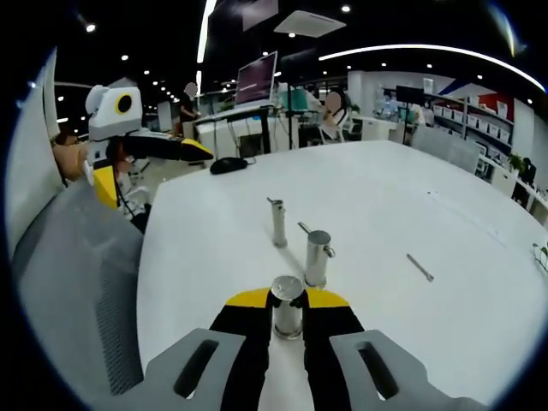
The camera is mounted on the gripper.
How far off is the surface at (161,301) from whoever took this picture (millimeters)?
Roughly 151 millimeters from the viewpoint.
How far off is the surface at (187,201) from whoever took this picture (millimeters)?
Roughly 351 millimeters from the viewpoint.
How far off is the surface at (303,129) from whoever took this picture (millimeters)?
Roughly 2244 millimeters from the viewpoint.
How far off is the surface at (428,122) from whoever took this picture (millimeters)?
Roughly 3085 millimeters from the viewpoint.
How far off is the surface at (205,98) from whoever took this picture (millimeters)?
Roughly 4224 millimeters from the viewpoint.
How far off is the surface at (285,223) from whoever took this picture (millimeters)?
Roughly 273 millimeters from the viewpoint.
